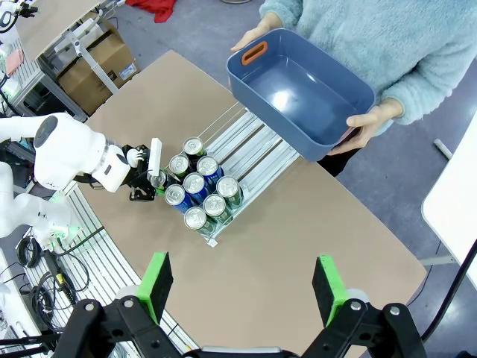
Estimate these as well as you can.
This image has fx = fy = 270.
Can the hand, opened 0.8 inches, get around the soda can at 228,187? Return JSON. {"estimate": false}
